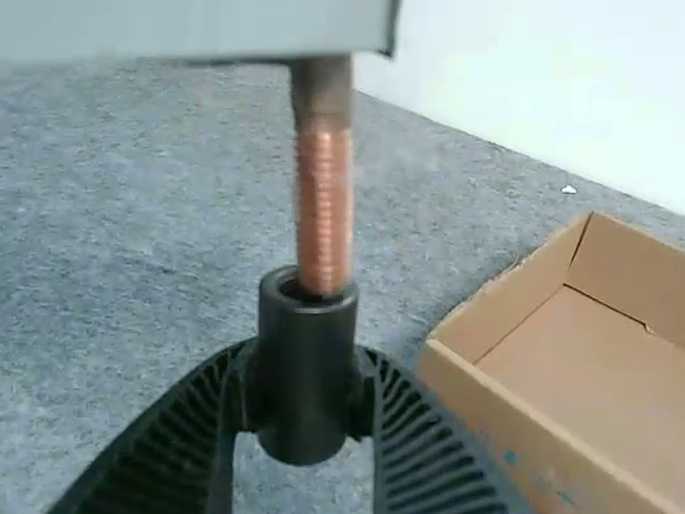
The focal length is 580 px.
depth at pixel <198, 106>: 51.5 cm
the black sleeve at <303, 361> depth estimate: 10.6 cm
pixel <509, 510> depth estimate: 8.0 cm
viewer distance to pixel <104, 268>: 33.0 cm
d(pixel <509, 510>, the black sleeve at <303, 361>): 4.2 cm
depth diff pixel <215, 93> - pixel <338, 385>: 43.0 cm
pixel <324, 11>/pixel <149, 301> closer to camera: pixel <324, 11>
